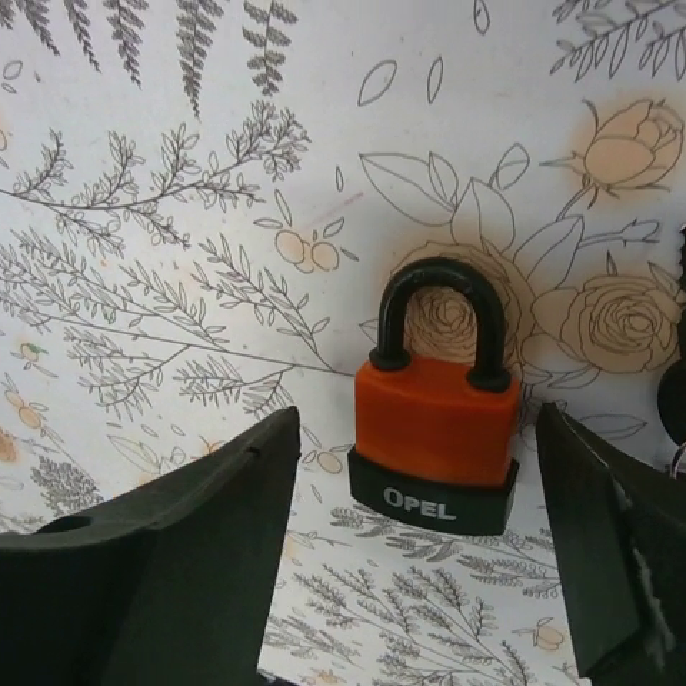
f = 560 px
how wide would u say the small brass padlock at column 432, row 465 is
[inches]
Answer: 1.6 inches
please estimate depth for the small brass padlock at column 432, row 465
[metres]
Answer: 0.144 metres
